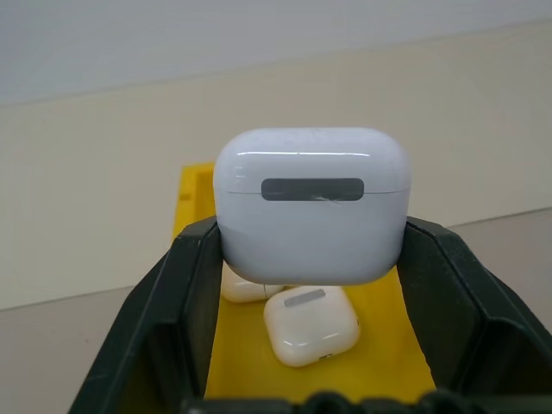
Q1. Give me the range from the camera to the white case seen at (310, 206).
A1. 8.3 cm.

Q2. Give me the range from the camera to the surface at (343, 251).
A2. 8.6 cm.

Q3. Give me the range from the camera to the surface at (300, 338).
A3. 17.8 cm.

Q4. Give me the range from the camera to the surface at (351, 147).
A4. 8.0 cm.

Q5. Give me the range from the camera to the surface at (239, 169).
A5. 8.1 cm.

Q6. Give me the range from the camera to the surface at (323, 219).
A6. 8.3 cm.

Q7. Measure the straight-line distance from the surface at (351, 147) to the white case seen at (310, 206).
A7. 1.7 cm.

